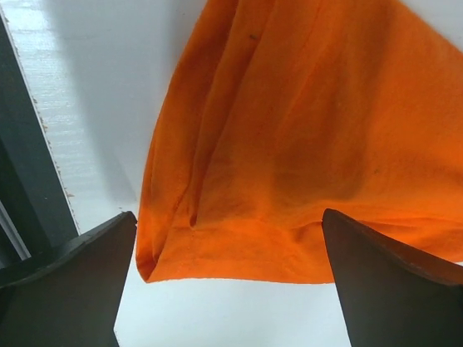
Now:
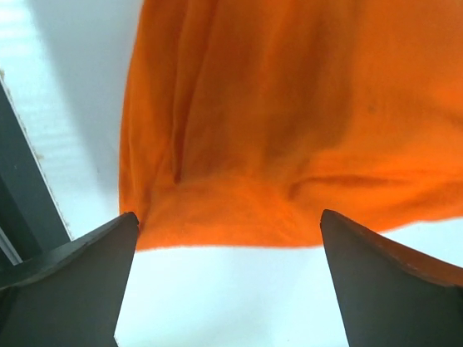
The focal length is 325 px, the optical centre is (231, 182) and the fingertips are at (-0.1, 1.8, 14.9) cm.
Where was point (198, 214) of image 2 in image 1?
[209, 251]
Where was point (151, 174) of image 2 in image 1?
[169, 215]
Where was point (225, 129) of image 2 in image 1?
[240, 181]
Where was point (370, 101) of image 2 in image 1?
[376, 163]
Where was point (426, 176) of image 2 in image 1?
[431, 224]
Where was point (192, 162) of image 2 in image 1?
[208, 208]
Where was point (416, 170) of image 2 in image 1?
[421, 218]
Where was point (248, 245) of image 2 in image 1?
[255, 278]
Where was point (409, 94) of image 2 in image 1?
[415, 156]
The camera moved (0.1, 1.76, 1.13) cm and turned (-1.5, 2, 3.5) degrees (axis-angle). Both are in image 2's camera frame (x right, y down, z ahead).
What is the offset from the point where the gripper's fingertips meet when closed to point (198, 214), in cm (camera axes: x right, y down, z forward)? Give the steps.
Same point in image 1: (209, 251)
Lens distortion: small
Without the rotation = (209, 251) rotated by (1.5, -2, -3.5) degrees = (202, 244)
Parallax in y = 244 - 214 = 30 px
Pixels from centre = 244 - 182 = 62 px
Depth = (focal length × move down - pixels from centre × move ahead) / parallax = (325 × 1.76 - 62 × 1.13) / 30 = (572 - 70.06) / 30 = 501.94 / 30 = 16.7 cm
Right of the camera = (x - centre x) × depth / focal length = (198 - 231) × 16.7 / 325 = -1.7 cm
Down from the camera = (y - centre y) × depth / focal length = (214 - 182) × 16.7 / 325 = 1.6 cm
From the fingertips = (right, down, depth) - fingertips = (-1.7, 1.6, 16.7) - (-0.1, 1.8, 14.9) = (-1.6, -0.2, 1.8) cm
Would the fingertips close on that exact spot? maybe
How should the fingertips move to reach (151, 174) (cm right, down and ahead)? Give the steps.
Same point in image 1: (169, 215)
Lens distortion: small
Without the rotation = (169, 215) rotated by (1.5, -2, -3.5) degrees = (159, 211)
Parallax in y = 211 - 174 = 37 px
Pixels from centre = 211 - 182 = 29 px
Depth = (focal length × move down - pixels from centre × move ahead) / parallax = (325 × 1.76 - 29 × 1.13) / 37 = (572 - 32.77) / 37 = 539.23 / 37 = 14.6 cm
Right of the camera = (x - centre x) × depth / focal length = (151 - 231) × 14.6 / 325 = -3.6 cm
Down from the camera = (y - centre y) × depth / focal length = (174 - 182) × 14.6 / 325 = -0.4 cm
From the fingertips = (right, down, depth) - fingertips = (-3.6, -0.4, 14.6) - (-0.1, 1.8, 14.9) = (-3.5, -2.2, -0.3) cm
Would the fingertips close on that exact spot? maybe
